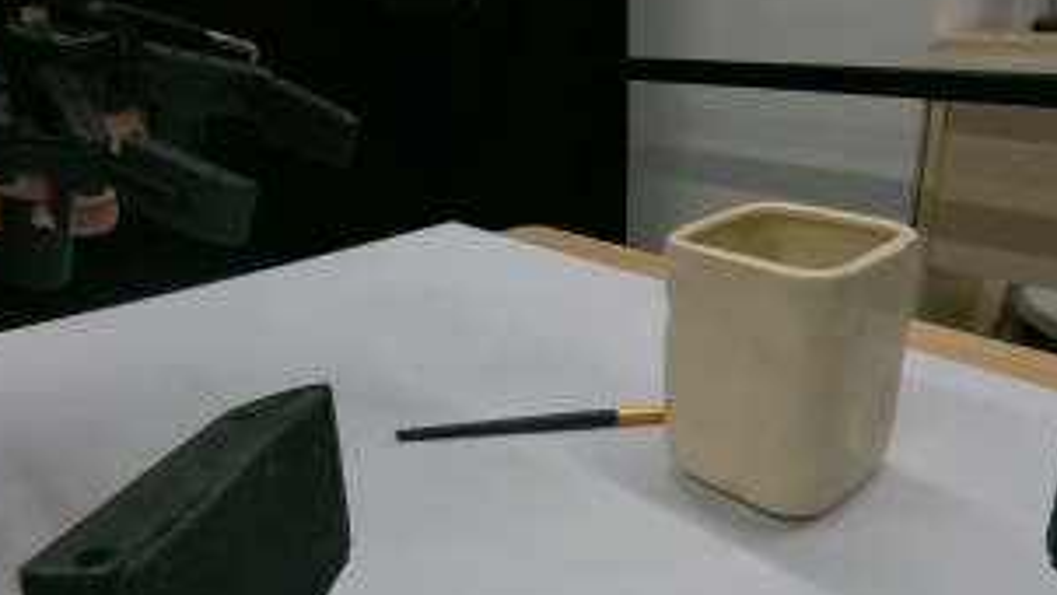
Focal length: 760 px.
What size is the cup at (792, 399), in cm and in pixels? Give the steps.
Actual size ≈ 13.4 cm
Edges: (792, 204), (792, 516)
Size in the image = 516 − 204 = 312 px
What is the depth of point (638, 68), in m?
1.434
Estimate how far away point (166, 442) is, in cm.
37.1
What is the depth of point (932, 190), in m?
1.464
